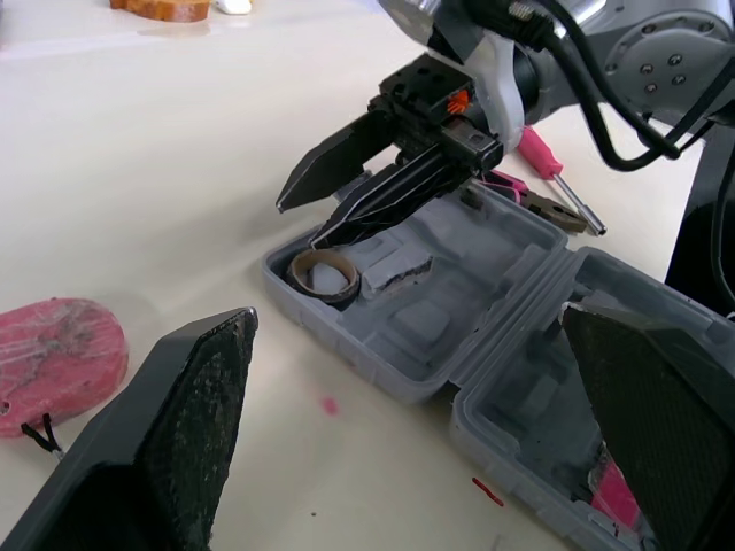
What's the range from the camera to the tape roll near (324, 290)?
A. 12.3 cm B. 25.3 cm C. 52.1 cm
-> B.
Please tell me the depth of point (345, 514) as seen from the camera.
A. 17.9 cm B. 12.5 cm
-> A.
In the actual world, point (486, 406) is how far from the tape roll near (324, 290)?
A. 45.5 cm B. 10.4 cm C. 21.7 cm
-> B.
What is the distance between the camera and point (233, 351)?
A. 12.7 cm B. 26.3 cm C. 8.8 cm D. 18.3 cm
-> C.
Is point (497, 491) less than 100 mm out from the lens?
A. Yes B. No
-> B.
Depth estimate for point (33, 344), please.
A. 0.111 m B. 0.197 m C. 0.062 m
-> B.
